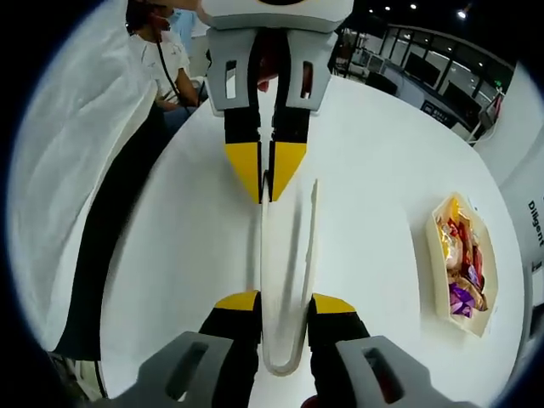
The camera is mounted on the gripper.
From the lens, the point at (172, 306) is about 11.0 centimetres away.
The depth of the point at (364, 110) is 31.7 centimetres.
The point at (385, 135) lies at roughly 27.0 centimetres from the camera.
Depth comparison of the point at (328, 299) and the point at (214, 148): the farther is the point at (214, 148).
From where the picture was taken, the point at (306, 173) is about 19.3 centimetres away.
